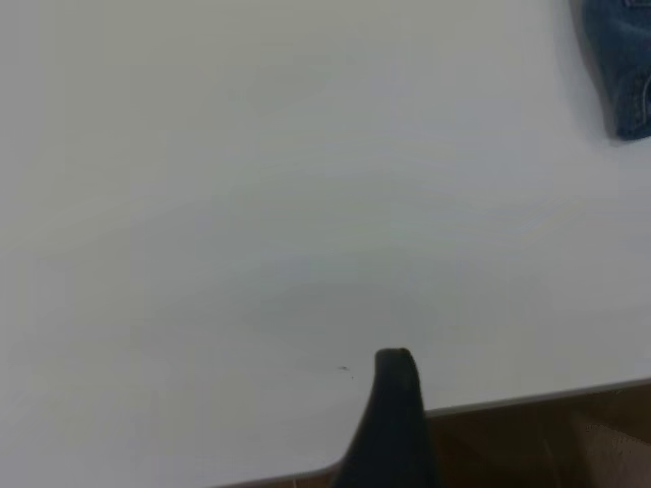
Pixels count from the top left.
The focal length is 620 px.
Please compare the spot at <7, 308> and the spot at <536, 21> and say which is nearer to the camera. Depth-wise, of the spot at <7, 308> and the spot at <536, 21>, the nearer is the spot at <7, 308>.
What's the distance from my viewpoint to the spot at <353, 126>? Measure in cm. The scene depth at the spot at <353, 126> is 48.6 cm.
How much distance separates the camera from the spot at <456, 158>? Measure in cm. The distance between the camera and the spot at <456, 158> comes out to 47.3 cm.
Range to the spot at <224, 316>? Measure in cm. Measured from the camera, the spot at <224, 316> is 42.4 cm away.
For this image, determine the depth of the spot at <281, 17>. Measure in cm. From the lens, the spot at <281, 17> is about 53.2 cm away.
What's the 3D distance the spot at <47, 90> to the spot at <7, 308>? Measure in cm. Between the spot at <47, 90> and the spot at <7, 308>, the distance is 18.3 cm.
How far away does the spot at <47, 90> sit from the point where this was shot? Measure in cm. The picture puts the spot at <47, 90> at a depth of 50.6 cm.
